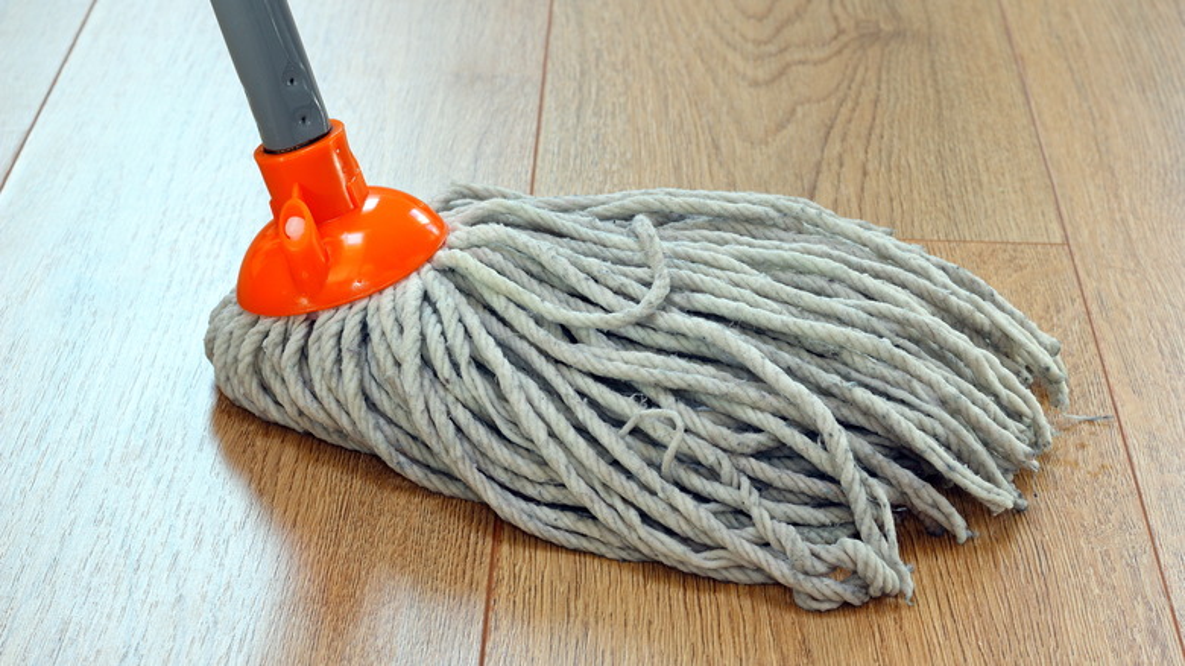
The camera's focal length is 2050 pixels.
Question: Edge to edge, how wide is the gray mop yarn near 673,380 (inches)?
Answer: 5.4 inches.

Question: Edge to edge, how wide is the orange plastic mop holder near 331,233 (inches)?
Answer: 2.9 inches.

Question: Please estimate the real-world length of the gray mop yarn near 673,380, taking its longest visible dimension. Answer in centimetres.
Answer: 31.3 centimetres.

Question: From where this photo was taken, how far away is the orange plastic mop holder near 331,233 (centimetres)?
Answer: 78.2 centimetres.

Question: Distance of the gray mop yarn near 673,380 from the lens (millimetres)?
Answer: 748 millimetres.

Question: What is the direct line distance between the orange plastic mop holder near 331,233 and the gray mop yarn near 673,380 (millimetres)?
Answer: 145 millimetres.

